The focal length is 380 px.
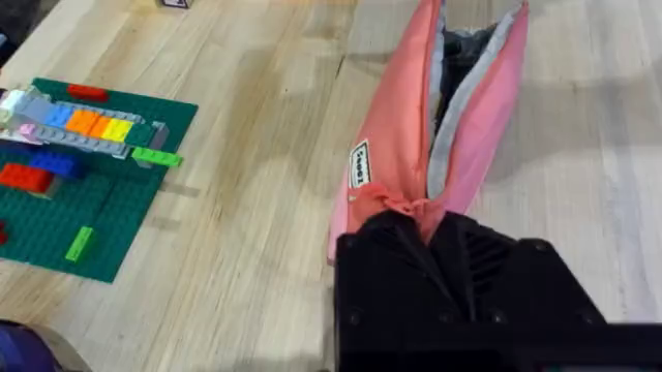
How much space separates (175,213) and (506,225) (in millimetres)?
247

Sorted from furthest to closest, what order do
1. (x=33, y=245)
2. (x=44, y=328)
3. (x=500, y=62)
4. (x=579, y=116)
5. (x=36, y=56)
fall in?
(x=36, y=56)
(x=579, y=116)
(x=33, y=245)
(x=44, y=328)
(x=500, y=62)

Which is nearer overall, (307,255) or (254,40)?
(307,255)

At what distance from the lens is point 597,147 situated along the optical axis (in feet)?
1.008

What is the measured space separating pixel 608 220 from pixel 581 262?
4.4 cm

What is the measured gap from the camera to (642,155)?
0.994 ft

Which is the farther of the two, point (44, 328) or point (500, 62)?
point (44, 328)

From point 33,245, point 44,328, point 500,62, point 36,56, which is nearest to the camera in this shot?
point 500,62

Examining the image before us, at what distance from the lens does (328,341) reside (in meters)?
0.241

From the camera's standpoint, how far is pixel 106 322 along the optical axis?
0.816 ft

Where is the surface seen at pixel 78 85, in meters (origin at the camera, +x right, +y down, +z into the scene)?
(-0.220, -0.092, 0.331)

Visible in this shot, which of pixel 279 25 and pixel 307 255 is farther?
pixel 279 25

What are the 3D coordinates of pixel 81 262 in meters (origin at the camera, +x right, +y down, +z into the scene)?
(-0.174, 0.052, 0.265)

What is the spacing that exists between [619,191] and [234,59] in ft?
1.130

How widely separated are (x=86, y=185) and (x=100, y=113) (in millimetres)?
67

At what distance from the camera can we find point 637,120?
12.57 inches

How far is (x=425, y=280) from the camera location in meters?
0.128

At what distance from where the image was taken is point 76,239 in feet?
0.861

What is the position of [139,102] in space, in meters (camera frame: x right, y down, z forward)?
(-0.167, -0.077, 0.333)

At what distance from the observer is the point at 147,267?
0.266m

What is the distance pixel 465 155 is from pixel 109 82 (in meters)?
0.323

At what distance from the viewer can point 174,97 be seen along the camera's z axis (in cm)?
33.9

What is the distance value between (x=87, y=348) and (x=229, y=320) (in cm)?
9.1
